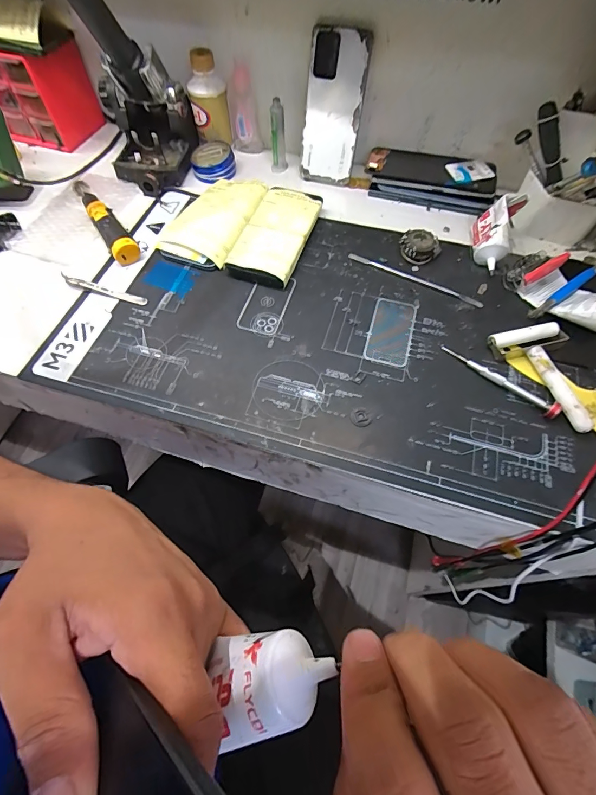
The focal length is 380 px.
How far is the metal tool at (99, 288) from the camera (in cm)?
44.3
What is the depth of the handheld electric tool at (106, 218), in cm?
48.8
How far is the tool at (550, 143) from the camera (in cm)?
44.2
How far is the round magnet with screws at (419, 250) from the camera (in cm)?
46.8
